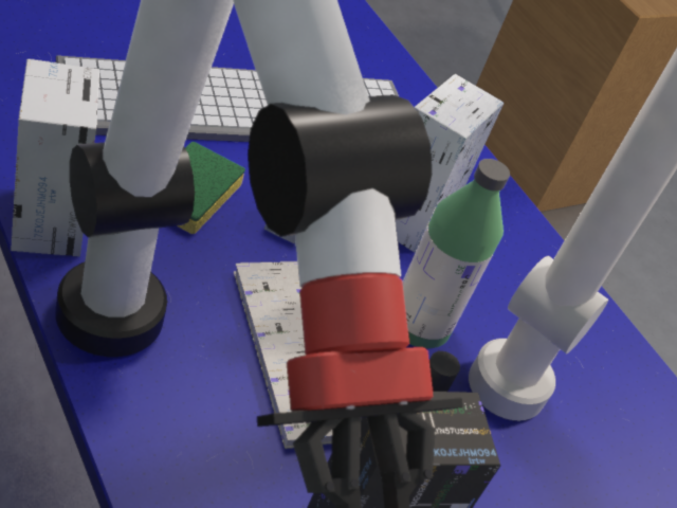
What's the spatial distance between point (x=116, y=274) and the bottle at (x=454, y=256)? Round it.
The segment joining point (x=116, y=274) and the bottle at (x=454, y=256) has a length of 31 cm.
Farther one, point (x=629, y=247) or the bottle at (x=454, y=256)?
Ranking point (x=629, y=247) and the bottle at (x=454, y=256) by depth, the farther comes out as point (x=629, y=247).
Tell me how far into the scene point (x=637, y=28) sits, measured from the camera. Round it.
Judging by eye, point (x=637, y=28) is 221 cm from the camera.
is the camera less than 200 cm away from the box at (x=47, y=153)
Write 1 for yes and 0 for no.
1
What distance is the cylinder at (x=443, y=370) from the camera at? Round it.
Judging by eye, the cylinder at (x=443, y=370) is 96 cm from the camera.
